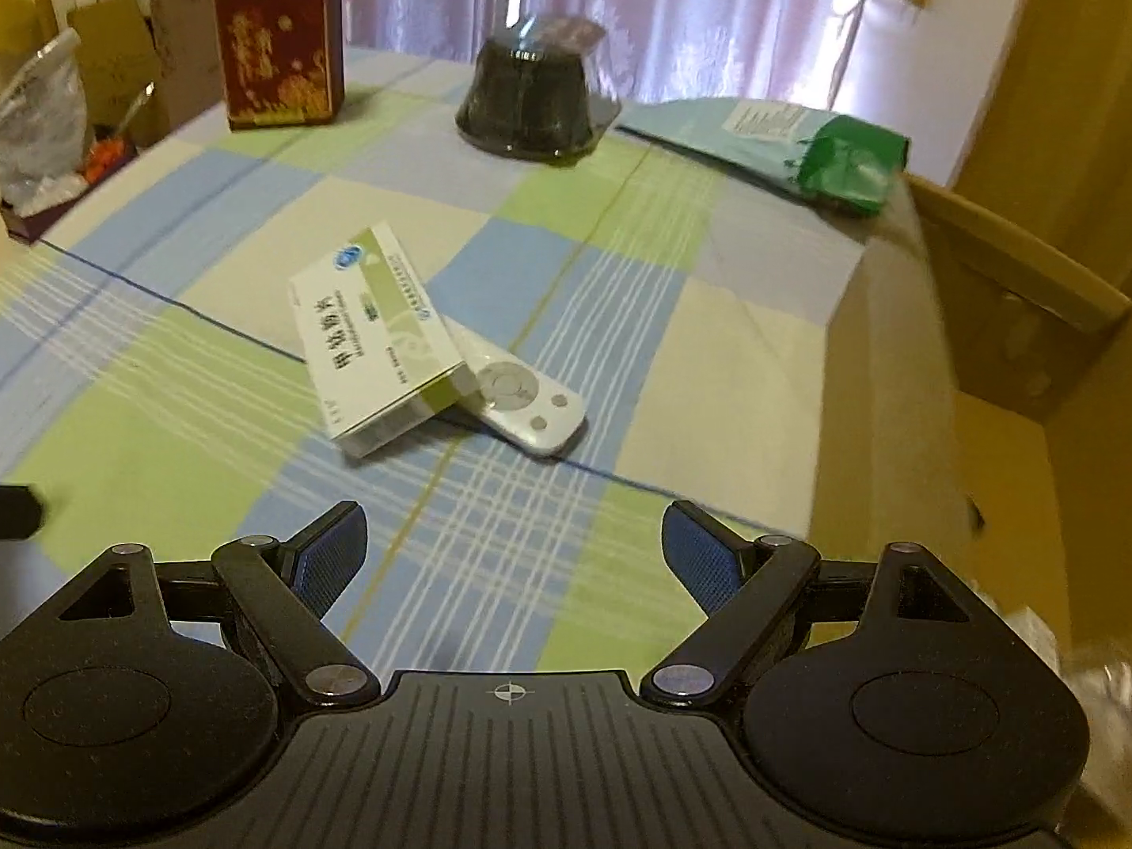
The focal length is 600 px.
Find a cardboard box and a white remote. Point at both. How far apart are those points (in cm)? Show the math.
Cardboard box: at (381, 353), depth ≈ 27.3 cm
White remote: at (517, 400), depth ≈ 28.6 cm
Difference across the image ≈ 6.7 cm
Depth difference = 28.6 − 27.3 = 1.3 cm
Distance = √(difference across the image² + depth difference²) = √(6.7² + 1.3²) = 6.8 cm
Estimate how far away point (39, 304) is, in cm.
32.9
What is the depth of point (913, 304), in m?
0.206
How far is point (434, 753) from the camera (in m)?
0.047
